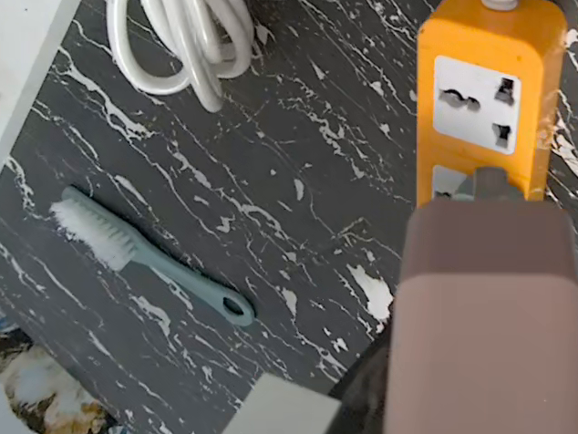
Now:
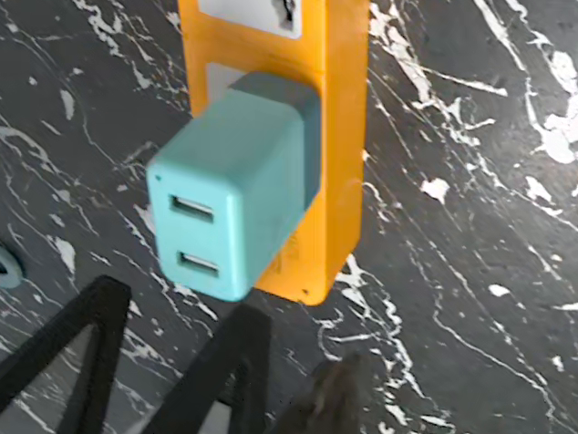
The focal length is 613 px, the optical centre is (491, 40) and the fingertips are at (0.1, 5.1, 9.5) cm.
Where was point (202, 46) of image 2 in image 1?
[431, 154]
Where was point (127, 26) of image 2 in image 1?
[348, 134]
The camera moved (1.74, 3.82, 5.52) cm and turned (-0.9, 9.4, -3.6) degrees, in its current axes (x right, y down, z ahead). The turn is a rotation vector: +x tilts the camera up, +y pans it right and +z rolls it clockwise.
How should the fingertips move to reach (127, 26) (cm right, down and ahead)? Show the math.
In image 1: (348, 134)
Lens distortion: small
Corrected for the turn = (348, 134) rotated by (0.9, -9.4, 3.6) degrees = (231, 116)
Parallax in x = 231 − 127 = 104 px
Pixels from centre = 231 − 491 = -260 px
Depth = (focal length × move right − pixels from centre × move ahead) / parallax = (613 × 1.74 − (-260) × 5.52) / 104 = (1066.62 − (-1435.2)) / 104 = 2501.82 / 104 = 24.1 cm
Right of the camera = (x − centre x) × depth / focal length = (127 − 491) × 24.1 / 613 = -14.3 cm
Down from the camera = (y − centre y) × depth / focal length = (26 − 40) × 24.1 / 613 = -0.6 cm
From the fingertips = (right, down, depth) − fingertips = (-14.3, -0.6, 24.1) − (0.1, 5.1, 9.5) = (-14.4, -5.7, 14.6) cm
Between the fingers? no
